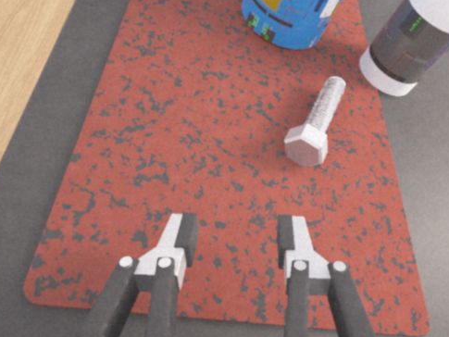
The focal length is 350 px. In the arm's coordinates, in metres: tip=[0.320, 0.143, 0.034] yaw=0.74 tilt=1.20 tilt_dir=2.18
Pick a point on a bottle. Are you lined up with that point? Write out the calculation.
Bottle: at (431, 18)
Spot straight below the gripper: (221, 245)
Offset right in the picture: about 0.124 m
Offset up in the picture: about 0.161 m
Picture right, in the arm's axes = (cos(yaw), sin(yaw)) = (cos(0.74), sin(0.74)) = (0.738, 0.674)
Picture up, in the arm's axes = (-sin(yaw), cos(yaw)) = (-0.674, 0.738)
Move = offset right * picture right + offset up * picture up = 0.124 * (0.738, 0.674) + 0.161 * (-0.674, 0.738) = (-0.017, 0.202) m
Target = tip + move = (0.320, 0.143) + (-0.017, 0.202) = (0.303, 0.345) m
Distance to move = sqrt((-0.017)^2 + 0.202^2) = 0.203 m
Lined up (within 0.02 m)? 0.203 >= 0.02, so no
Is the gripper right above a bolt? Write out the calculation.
Bolt: at (310, 138)
Spot straight below the gripper: (221, 245)
Offset right in the picture: about 0.045 m
Offset up in the picture: about 0.066 m
Picture right, in the arm's axes = (cos(yaw), sin(yaw)) = (cos(0.74), sin(0.74)) = (0.738, 0.674)
Picture up, in the arm's axes = (-sin(yaw), cos(yaw)) = (-0.674, 0.738)
Move = offset right * picture right + offset up * picture up = 0.045 * (0.738, 0.674) + 0.066 * (-0.674, 0.738) = (-0.011, 0.079) m
Target = tip + move = (0.320, 0.143) + (-0.011, 0.079) = (0.309, 0.222) m
Distance to move = sqrt((-0.011)^2 + 0.079^2) = 0.080 m
Lined up (within 0.02 m)? 0.080 >= 0.02, so no
